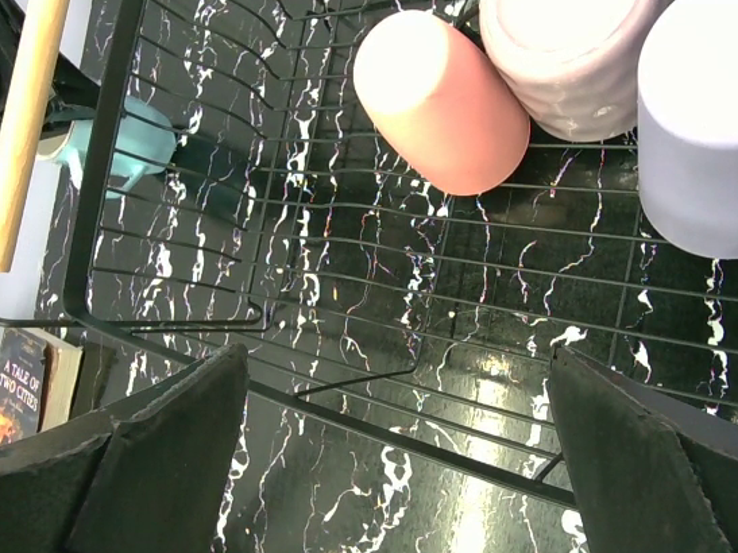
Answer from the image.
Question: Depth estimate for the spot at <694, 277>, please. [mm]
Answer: 285

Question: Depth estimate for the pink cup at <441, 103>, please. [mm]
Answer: 252

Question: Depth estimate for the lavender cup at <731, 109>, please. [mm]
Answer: 155

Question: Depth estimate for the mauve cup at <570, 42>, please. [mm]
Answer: 231

